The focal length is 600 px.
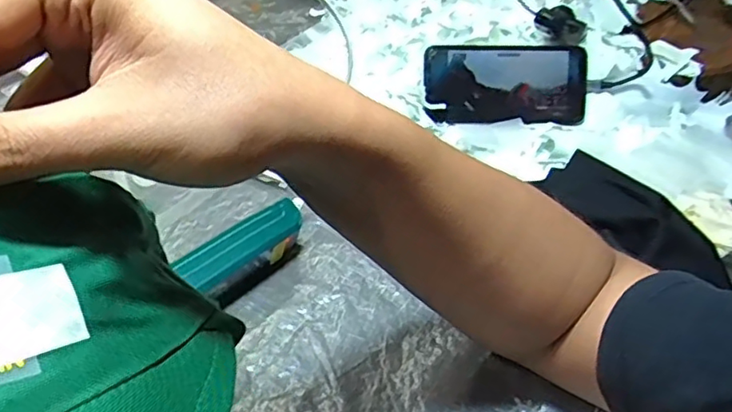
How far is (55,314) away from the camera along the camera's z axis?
176 millimetres

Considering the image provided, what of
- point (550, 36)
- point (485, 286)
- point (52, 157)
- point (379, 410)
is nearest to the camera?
point (52, 157)

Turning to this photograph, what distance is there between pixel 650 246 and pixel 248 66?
378 millimetres

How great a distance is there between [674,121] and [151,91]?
1.814 feet

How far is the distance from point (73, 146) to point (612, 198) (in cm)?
42.2

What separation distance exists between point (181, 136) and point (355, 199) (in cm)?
8.9

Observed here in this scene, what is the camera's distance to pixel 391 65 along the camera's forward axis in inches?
24.66

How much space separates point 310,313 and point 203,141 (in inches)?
10.04

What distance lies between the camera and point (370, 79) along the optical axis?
2.030ft

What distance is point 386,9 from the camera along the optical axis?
68.6 cm

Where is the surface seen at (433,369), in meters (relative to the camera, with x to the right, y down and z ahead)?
(0.044, 0.107, 0.390)

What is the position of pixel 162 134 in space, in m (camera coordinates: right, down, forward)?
(-0.062, -0.022, 0.181)

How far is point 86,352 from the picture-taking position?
0.178 m

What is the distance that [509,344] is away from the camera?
0.343 metres

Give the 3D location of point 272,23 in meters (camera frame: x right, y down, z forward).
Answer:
(-0.121, -0.237, 0.774)

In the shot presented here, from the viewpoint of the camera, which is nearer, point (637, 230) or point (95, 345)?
point (95, 345)

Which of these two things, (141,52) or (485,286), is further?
(485,286)

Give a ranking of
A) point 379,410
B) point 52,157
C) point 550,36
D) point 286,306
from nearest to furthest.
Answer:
point 52,157 < point 379,410 < point 286,306 < point 550,36

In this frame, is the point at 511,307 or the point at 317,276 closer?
the point at 511,307

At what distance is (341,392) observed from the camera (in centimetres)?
37.5

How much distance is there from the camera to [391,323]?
41.9cm

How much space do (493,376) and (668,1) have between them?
1.844 feet

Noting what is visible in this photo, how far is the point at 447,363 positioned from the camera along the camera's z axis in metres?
0.394
